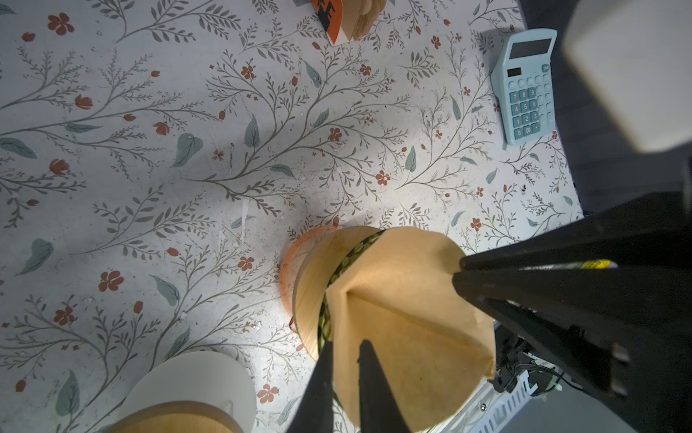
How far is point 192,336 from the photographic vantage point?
0.222 meters

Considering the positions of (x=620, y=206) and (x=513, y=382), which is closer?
(x=620, y=206)

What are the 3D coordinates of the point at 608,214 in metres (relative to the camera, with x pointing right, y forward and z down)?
(0.096, 0.088, -0.001)

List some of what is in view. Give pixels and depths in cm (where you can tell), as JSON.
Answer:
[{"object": "dripper", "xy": [314, 285]}, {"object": "pale blue calculator", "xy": [528, 89], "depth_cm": 37.9}, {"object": "worktop", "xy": [187, 150], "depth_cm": 22.8}]

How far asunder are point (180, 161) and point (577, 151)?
682mm

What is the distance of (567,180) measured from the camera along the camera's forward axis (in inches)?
17.44

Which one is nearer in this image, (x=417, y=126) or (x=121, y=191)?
(x=121, y=191)

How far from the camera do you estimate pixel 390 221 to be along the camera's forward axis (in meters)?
0.305

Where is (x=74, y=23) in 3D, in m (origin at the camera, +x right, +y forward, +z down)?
(-0.227, 0.202, -0.151)

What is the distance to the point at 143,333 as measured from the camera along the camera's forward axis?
0.686 ft

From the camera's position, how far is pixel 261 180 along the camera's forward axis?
0.251m

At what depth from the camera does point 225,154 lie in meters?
0.240

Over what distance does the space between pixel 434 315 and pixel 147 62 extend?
1.014 ft

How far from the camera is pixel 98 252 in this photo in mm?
201

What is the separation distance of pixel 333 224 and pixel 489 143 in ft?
0.915

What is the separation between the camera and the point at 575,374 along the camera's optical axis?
0.097 m

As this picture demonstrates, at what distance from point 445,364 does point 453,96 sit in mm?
338

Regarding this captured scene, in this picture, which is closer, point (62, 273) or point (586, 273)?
point (586, 273)
